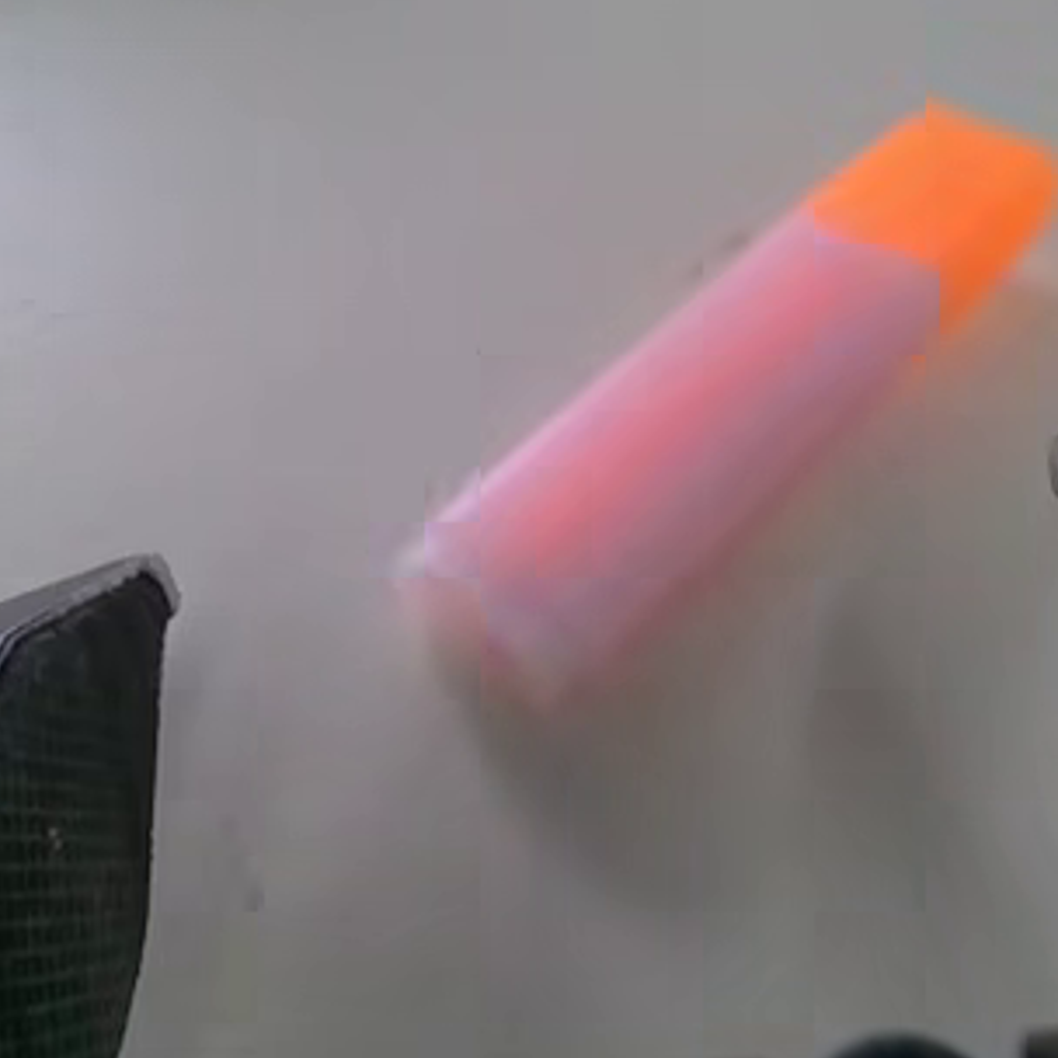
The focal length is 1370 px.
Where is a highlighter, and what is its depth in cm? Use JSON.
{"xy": [569, 541], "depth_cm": 13.7}
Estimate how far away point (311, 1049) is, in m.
0.11
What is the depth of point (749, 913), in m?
0.12
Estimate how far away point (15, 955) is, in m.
0.07
